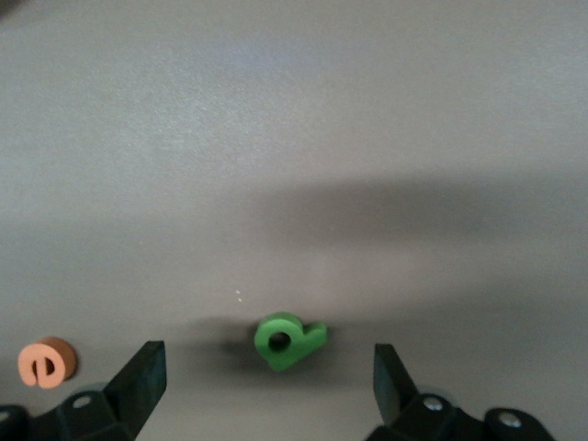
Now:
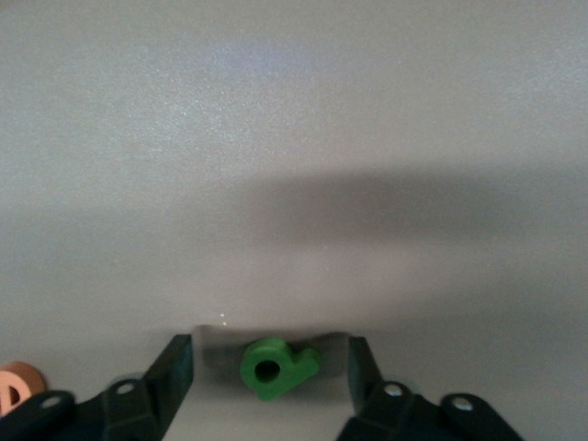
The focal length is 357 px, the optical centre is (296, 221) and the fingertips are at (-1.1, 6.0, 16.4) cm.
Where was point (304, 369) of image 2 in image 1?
[313, 340]
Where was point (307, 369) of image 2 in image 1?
[316, 340]
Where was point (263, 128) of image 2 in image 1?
[275, 121]
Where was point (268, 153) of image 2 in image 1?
[280, 145]
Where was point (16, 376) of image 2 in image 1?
[51, 348]
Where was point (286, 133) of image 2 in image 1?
[295, 125]
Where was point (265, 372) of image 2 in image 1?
[277, 343]
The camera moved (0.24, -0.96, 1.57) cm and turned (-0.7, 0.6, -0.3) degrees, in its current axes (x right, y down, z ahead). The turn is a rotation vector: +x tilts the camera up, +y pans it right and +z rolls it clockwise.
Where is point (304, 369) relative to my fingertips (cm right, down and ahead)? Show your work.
Match in image 1: (313, 340)
Lens distortion: small
Corrected for the turn = (313, 340) rotated by (0.7, -0.6, 0.3) degrees = (309, 335)
Shift in y = 335 − 369 = -34 px
Pixels from centre = 335 − 221 = 114 px
Depth = (focal length × move down − pixels from centre × move ahead) / shift = (357 × (-0.96) − 114 × 1.57) / (-34) = (-342.72 − 178.98) / (-34) = -521.7 / (-34) = 15.3 cm
Right of the camera = (x − centre x) × depth / focal length = (304 − 296) × 15.3 / 357 = 0.3 cm
Down from the camera = (y − centre y) × depth / focal length = (369 − 221) × 15.3 / 357 = 6.3 cm
Offset = (right, down, depth) − fingertips = (0.3, 6.3, 15.3) − (-1.1, 6.0, 16.4) = (1.4, 0.3, -1.1) cm
Between the fingers? yes
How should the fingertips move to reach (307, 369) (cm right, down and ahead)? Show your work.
Match in image 1: (316, 340)
Lens distortion: small
Corrected for the turn = (316, 340) rotated by (0.7, -0.6, 0.3) degrees = (312, 335)
Shift in y = 335 − 369 = -34 px
Pixels from centre = 335 − 221 = 114 px
Depth = (focal length × move down − pixels from centre × move ahead) / shift = (357 × (-0.96) − 114 × 1.57) / (-34) = (-342.72 − 178.98) / (-34) = -521.7 / (-34) = 15.3 cm
Right of the camera = (x − centre x) × depth / focal length = (307 − 296) × 15.3 / 357 = 0.5 cm
Down from the camera = (y − centre y) × depth / focal length = (369 − 221) × 15.3 / 357 = 6.3 cm
Offset = (right, down, depth) − fingertips = (0.5, 6.3, 15.3) − (-1.1, 6.0, 16.4) = (1.6, 0.3, -1.1) cm
Between the fingers? yes
